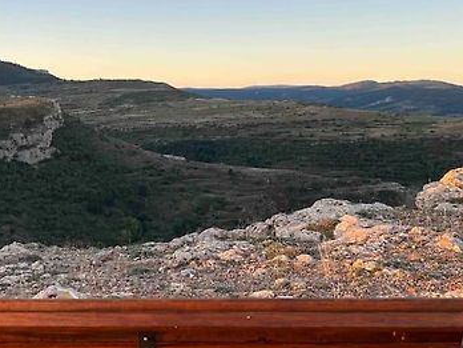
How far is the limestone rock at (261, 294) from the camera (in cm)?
864.1
